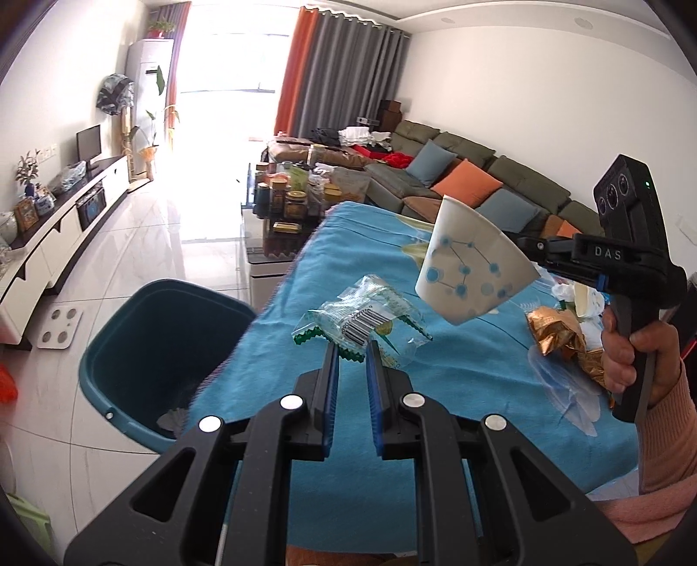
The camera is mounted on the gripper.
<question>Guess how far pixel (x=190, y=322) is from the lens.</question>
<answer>0.300 m</answer>
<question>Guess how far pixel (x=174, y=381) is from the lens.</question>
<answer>0.311 m</answer>
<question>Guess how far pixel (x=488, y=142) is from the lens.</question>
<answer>1.921 m</answer>
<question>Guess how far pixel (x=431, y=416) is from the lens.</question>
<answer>0.070 m</answer>
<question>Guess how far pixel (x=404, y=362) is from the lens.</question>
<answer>0.205 m</answer>
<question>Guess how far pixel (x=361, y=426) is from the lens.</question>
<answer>0.155 m</answer>
